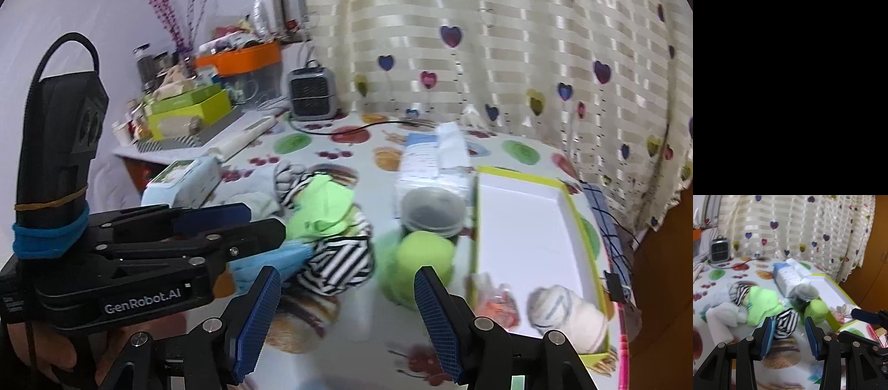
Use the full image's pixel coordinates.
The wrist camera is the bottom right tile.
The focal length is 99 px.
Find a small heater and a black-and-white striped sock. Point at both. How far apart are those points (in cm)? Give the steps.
Small heater: at (719, 250), depth ≈ 38.1 cm
Black-and-white striped sock: at (786, 324), depth ≈ 20.8 cm
Gap across the image ≈ 44.7 cm
Depth gap = 38.1 - 20.8 = 17.3 cm
Total distance = √(gap across the image² + depth gap²) = √(44.7² + 17.3²) = 47.9 cm
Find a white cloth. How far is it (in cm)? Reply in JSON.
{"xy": [723, 314], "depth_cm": 17.5}
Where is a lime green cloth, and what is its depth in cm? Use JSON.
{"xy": [762, 303], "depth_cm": 23.2}
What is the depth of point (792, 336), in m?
0.222
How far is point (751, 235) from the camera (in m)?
0.531
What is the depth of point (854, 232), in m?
0.680
